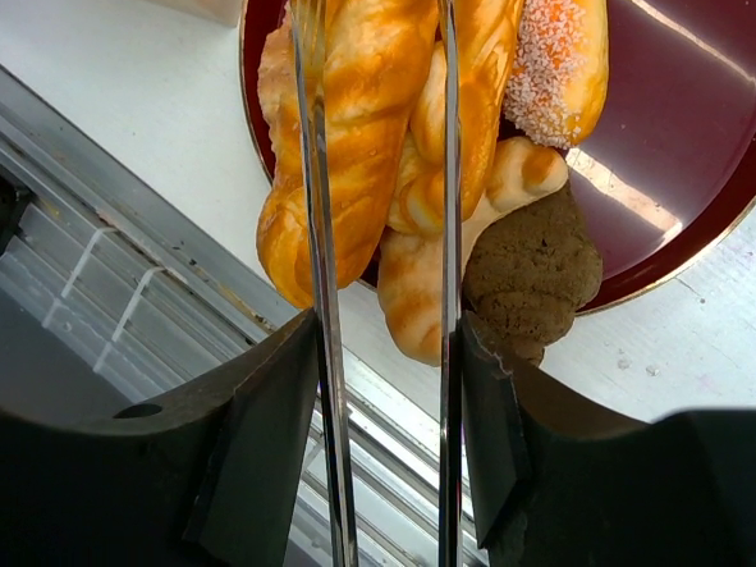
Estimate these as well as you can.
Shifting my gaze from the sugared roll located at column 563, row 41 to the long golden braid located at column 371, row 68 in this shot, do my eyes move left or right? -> left
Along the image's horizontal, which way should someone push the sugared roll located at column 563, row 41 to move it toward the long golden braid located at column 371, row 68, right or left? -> left
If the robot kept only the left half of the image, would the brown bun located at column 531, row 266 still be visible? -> no
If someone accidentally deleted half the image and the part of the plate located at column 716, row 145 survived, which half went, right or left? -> left
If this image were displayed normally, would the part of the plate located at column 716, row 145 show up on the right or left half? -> right
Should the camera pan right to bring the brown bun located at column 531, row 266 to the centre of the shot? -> yes
